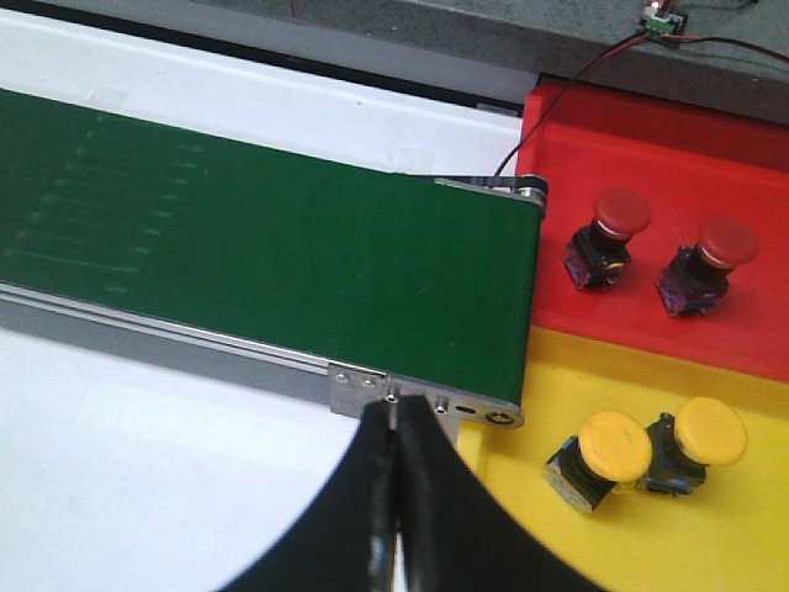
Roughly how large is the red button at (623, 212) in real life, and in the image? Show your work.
Real span ≈ 3.7 cm
Edges: (594, 212), (650, 212)
Apparent span = 650 - 594 = 56 px
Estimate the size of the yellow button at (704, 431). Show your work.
Real span ≈ 3.8 cm
Edges: (674, 431), (746, 431)
Apparent span = 746 - 674 = 72 px
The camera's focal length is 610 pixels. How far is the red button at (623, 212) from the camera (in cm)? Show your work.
Depth = focal length * real span / apparent span = 610 * 3.7 / 56 = 40.3 cm
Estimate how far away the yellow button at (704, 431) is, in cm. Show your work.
Depth = focal length * real span / apparent span = 610 * 3.8 / 72 = 32.2 cm
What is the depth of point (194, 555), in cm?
35.1
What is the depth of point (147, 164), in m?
0.413
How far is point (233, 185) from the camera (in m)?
0.409
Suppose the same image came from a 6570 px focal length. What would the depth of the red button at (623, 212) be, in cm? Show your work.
Depth = focal length * real span / apparent span = 6570 * 3.7 / 56 = 434.1 cm
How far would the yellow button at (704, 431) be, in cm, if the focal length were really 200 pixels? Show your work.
Depth = focal length * real span / apparent span = 200 * 3.8 / 72 = 10.6 cm
